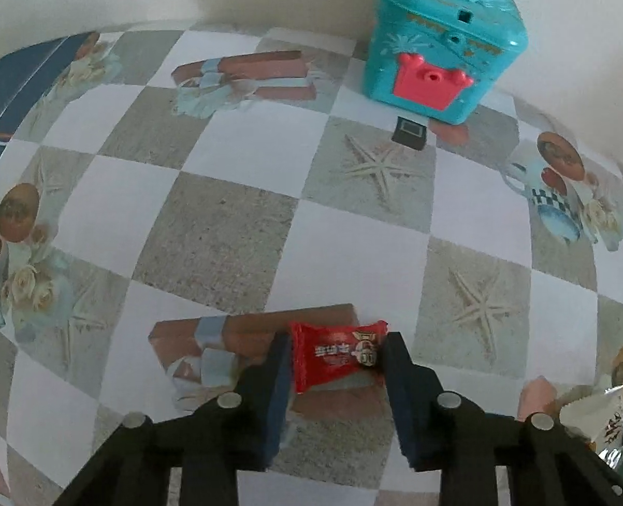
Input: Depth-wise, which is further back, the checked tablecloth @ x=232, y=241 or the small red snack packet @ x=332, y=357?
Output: the checked tablecloth
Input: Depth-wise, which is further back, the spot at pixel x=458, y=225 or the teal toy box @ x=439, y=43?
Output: the spot at pixel x=458, y=225
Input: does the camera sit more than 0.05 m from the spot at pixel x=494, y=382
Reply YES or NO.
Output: YES
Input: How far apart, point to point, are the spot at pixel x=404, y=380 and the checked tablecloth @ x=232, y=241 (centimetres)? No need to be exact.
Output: around 10 cm
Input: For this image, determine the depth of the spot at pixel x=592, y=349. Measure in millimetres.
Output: around 135 mm
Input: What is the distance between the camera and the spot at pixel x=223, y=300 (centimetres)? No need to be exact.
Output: around 14 cm
